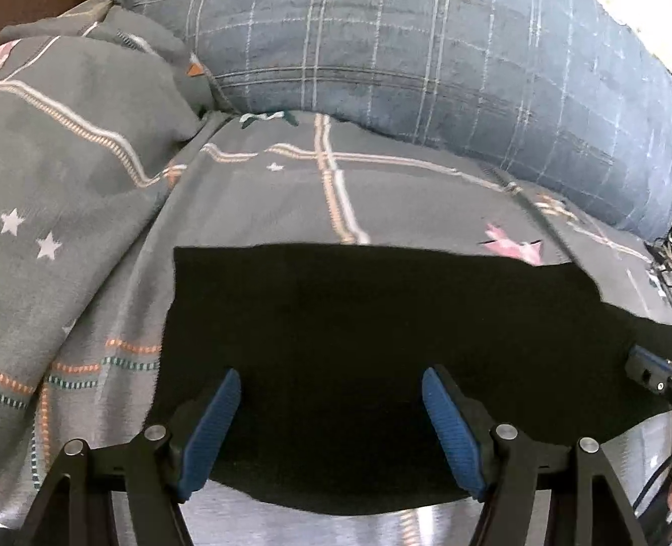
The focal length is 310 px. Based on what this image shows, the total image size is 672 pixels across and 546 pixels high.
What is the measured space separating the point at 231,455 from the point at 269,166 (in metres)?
0.231

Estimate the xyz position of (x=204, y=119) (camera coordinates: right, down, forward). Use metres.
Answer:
(-0.156, -0.185, 0.315)

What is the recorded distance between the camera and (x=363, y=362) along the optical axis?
13.3cm

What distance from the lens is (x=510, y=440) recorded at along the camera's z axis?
0.210 feet

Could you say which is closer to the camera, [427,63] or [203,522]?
[203,522]

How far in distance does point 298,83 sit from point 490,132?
0.277 metres

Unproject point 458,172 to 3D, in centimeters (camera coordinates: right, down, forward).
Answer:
(14.4, -12.0, 33.2)

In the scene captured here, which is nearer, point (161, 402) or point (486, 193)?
point (161, 402)

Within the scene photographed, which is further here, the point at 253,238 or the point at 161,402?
the point at 253,238

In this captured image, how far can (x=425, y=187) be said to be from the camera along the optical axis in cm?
28.5

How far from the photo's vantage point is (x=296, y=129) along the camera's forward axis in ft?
1.066

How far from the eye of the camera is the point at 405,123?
377mm

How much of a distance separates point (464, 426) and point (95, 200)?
0.765 feet

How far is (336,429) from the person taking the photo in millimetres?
115

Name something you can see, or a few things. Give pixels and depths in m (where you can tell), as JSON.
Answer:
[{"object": "black pants", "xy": [372, 340], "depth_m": 0.139}, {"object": "grey patterned bedspread", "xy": [69, 260], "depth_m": 0.130}, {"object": "rumpled grey pillow", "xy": [45, 134]}, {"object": "large blue plaid pillow", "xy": [422, 49], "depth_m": 0.311}]

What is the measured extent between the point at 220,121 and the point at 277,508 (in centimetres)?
37.3

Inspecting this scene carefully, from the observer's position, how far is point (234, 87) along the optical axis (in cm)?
33.0

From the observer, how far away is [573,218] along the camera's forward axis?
36.0 centimetres
